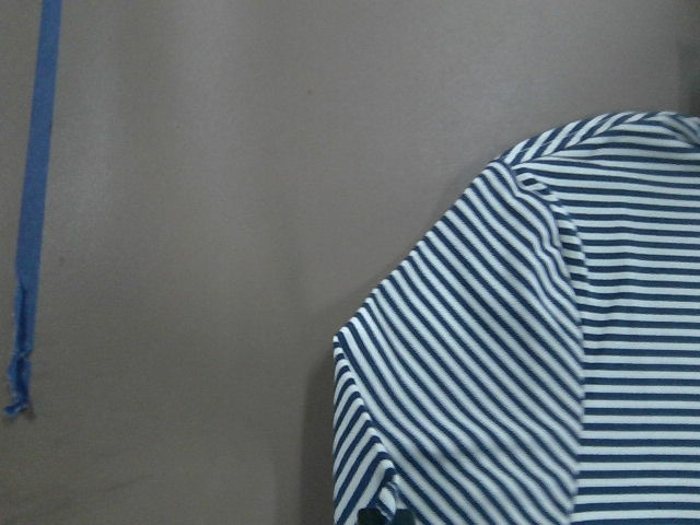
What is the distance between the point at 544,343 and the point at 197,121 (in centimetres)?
18.2

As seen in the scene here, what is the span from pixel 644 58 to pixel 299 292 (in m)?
0.216

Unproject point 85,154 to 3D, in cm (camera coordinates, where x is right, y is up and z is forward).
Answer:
(-11.8, 4.9, 22.6)

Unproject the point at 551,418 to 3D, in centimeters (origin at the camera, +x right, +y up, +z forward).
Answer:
(8.2, -6.3, 20.8)

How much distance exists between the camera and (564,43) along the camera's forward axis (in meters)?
0.261

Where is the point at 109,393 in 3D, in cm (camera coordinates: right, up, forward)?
(-9.6, -5.1, 20.3)

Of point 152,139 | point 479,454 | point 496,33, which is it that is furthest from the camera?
point 496,33

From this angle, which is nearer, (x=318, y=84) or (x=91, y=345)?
(x=91, y=345)

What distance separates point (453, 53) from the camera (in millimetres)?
254

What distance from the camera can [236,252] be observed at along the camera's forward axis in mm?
221

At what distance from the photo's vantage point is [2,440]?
196mm

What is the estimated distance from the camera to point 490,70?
254mm

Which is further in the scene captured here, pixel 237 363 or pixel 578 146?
pixel 578 146

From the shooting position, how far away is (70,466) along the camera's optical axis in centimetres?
19.6

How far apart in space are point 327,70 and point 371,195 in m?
0.067

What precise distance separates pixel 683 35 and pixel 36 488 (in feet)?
1.213

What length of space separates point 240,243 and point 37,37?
140 millimetres

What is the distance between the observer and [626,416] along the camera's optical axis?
21.4cm

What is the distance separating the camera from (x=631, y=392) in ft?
0.711

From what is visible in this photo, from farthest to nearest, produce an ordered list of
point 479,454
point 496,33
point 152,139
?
point 496,33, point 152,139, point 479,454

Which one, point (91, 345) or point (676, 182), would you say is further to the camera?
point (676, 182)

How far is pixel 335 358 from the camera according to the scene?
209 mm

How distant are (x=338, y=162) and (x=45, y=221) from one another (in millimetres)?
130
